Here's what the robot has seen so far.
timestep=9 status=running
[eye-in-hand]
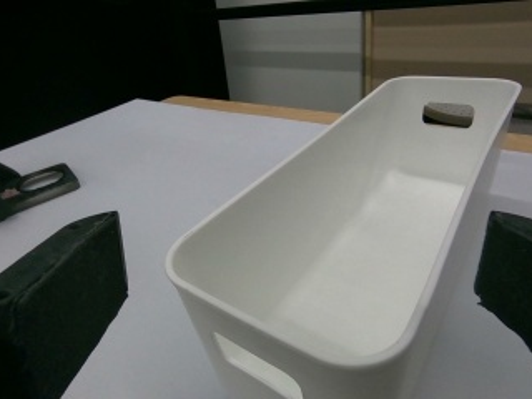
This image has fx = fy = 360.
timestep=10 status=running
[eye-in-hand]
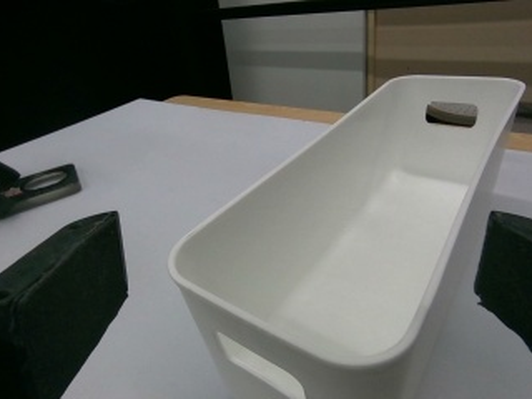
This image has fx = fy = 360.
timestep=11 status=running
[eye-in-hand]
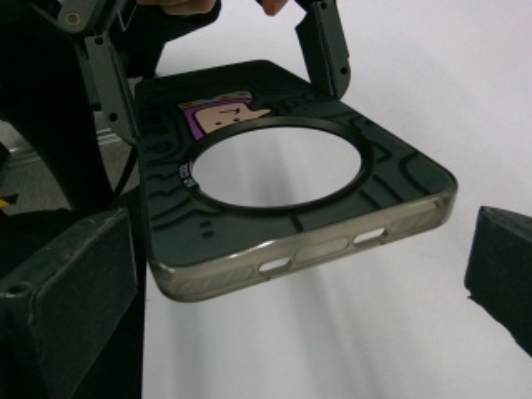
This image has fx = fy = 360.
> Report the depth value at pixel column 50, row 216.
14.1 inches.
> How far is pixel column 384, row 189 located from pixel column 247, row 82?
4.0 inches.
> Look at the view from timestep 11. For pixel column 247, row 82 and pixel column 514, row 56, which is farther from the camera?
Pixel column 514, row 56.
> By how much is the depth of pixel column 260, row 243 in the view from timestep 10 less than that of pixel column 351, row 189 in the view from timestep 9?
3.6 inches.
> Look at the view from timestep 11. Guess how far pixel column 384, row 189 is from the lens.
3.6 inches.
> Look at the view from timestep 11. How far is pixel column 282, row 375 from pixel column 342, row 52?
5.8 inches.
